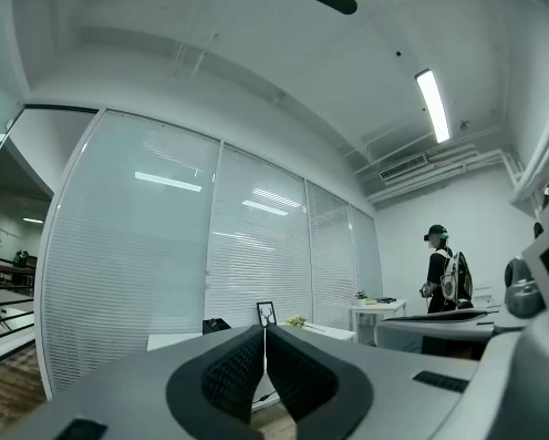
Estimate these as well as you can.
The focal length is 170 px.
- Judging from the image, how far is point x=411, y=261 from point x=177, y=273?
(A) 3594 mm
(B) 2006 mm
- A
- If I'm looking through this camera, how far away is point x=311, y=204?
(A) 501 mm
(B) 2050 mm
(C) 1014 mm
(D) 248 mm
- B
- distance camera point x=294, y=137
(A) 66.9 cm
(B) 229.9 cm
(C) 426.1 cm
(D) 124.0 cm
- B
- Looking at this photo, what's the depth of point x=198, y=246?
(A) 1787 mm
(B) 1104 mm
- B
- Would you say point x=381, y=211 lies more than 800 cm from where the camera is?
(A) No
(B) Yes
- A
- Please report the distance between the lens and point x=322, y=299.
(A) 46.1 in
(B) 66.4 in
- B
